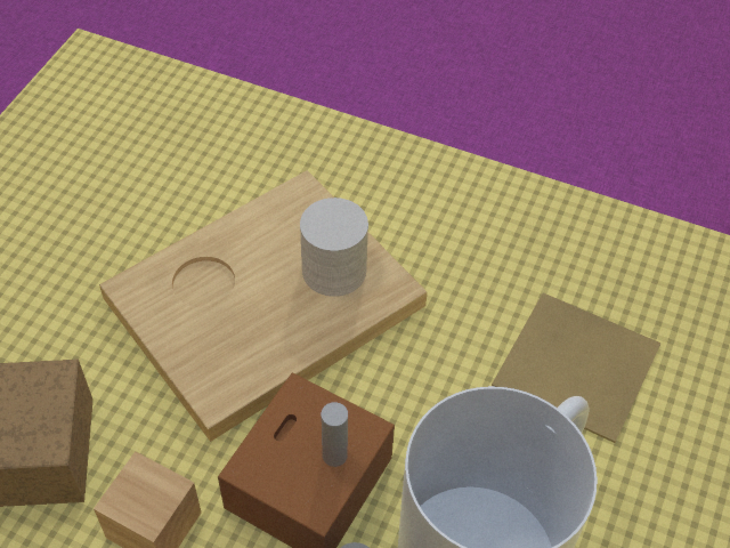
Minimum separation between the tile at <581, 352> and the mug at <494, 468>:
4.6 cm
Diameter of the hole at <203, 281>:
4.1 cm
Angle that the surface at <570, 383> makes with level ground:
0 degrees
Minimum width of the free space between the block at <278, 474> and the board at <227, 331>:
1.0 cm
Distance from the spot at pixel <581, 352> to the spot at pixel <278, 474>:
21.3 cm
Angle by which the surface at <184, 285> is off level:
0 degrees
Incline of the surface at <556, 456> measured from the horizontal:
90 degrees
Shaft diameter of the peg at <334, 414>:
1.4 cm
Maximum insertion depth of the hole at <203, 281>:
0.5 cm
